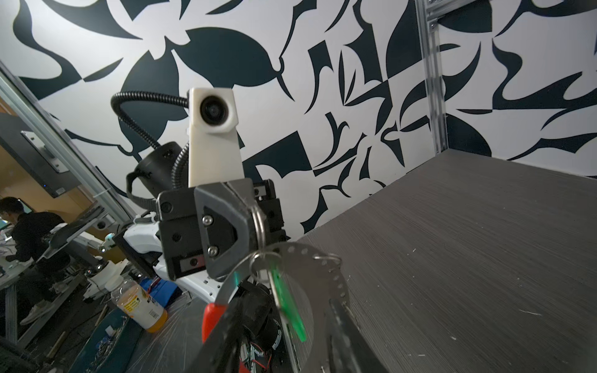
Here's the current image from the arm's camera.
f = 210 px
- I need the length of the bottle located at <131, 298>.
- 20.0 cm
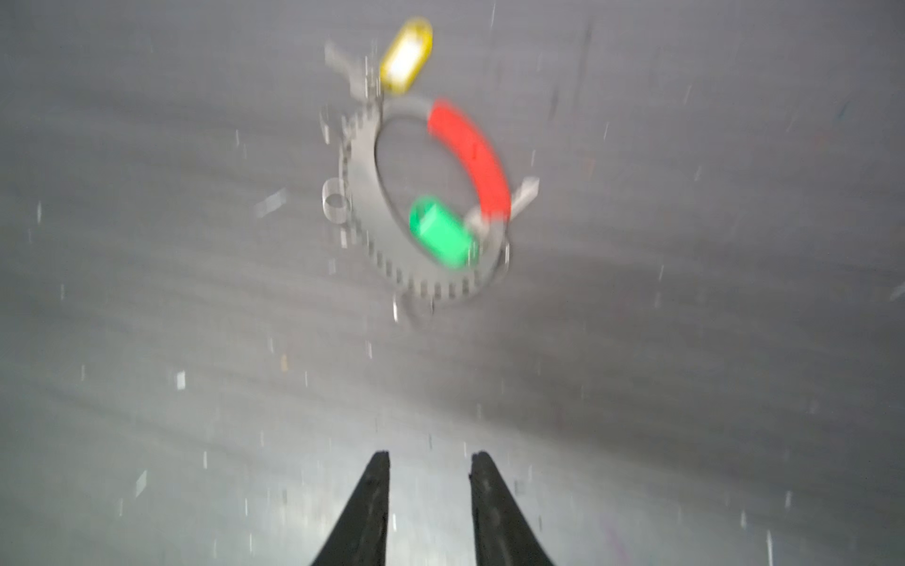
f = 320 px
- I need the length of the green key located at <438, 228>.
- 4.7 cm
